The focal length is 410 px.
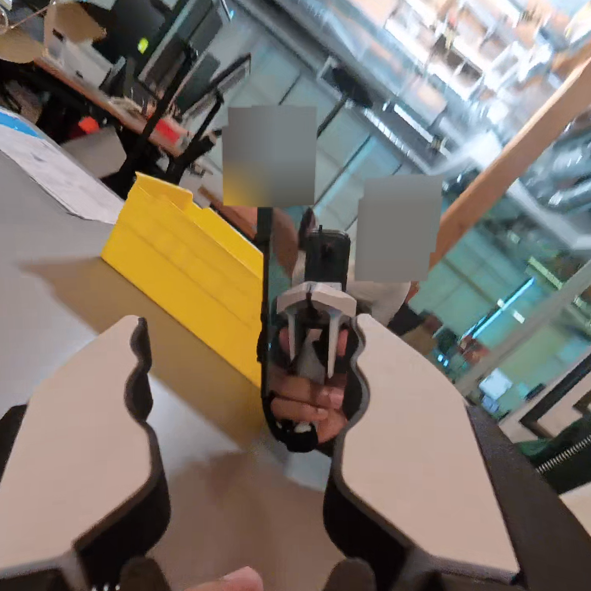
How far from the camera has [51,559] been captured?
0.173 ft

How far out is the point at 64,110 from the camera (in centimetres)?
294.7

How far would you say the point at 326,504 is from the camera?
76 mm

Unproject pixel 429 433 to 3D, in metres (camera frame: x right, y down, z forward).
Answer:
(0.027, 0.029, 0.083)

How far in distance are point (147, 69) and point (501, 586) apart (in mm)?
1375

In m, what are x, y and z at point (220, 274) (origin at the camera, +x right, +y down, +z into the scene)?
(-0.083, -0.018, 0.443)

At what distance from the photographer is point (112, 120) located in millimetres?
3275

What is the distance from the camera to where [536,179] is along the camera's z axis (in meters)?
4.022

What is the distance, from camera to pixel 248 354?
18.21 inches

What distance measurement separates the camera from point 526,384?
171.09 inches

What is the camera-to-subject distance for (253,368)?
0.466m

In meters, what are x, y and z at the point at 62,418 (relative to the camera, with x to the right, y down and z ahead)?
(-0.050, 0.026, 0.079)

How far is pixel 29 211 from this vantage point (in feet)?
1.394

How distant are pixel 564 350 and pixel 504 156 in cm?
252.3
